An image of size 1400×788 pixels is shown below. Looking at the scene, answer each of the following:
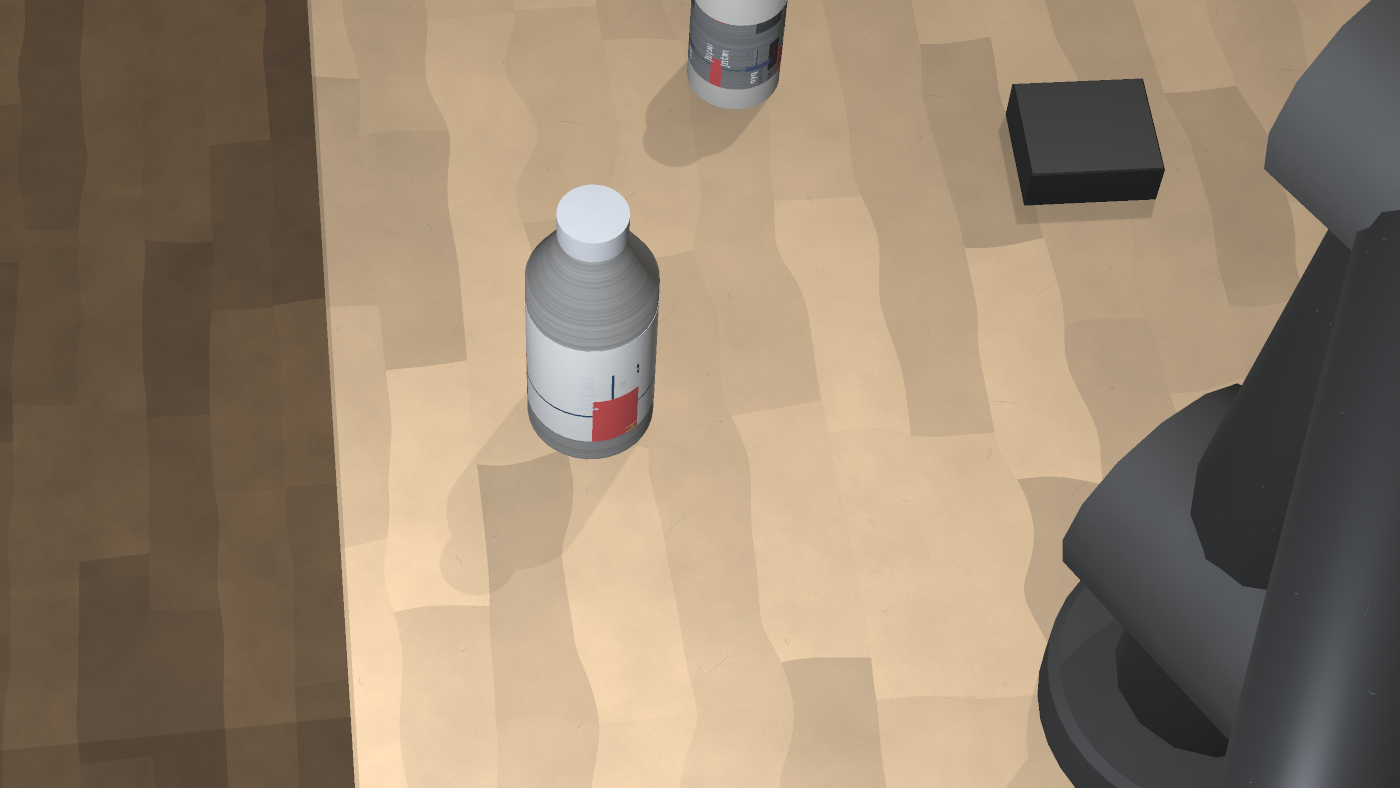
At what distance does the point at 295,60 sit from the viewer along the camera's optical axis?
2209 mm

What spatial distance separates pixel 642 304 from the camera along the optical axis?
3.510 feet

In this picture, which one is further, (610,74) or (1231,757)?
(610,74)

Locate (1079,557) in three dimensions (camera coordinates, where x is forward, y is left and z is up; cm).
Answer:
(99.4, -14.7, -6.3)

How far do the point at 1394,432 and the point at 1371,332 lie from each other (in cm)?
3.6

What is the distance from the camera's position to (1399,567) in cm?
75.0

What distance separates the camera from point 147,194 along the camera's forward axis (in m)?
2.12

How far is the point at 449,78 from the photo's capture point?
49.84 inches

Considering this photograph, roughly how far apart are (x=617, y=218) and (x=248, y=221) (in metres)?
1.12

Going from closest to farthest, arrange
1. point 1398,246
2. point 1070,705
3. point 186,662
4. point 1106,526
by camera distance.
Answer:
1. point 1398,246
2. point 1106,526
3. point 1070,705
4. point 186,662

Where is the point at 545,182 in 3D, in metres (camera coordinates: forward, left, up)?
(1.233, 0.074, 0.102)

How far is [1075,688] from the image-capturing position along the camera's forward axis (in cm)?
105.7

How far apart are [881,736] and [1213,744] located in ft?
0.45

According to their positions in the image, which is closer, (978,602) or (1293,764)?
(1293,764)

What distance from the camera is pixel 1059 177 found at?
4.005 feet

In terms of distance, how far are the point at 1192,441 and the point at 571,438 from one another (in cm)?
29.5

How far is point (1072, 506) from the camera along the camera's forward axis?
1.15m
